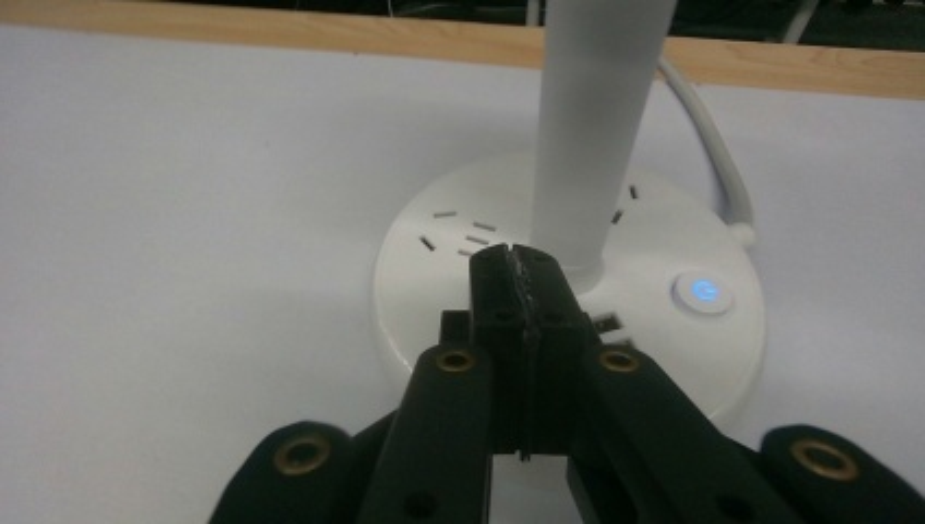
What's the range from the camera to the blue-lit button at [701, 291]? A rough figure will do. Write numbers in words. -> thirteen centimetres
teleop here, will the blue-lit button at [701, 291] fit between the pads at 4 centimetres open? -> yes
